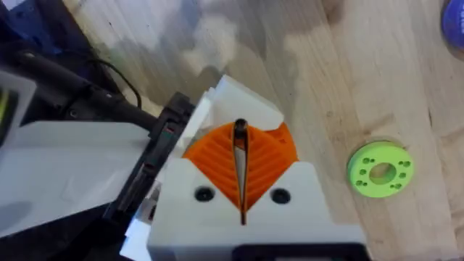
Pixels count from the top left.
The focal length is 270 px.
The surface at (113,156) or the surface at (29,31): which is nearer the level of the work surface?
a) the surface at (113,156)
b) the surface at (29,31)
b
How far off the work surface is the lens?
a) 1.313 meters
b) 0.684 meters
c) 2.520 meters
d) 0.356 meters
d
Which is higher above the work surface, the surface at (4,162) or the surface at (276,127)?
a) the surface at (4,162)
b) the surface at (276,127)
a
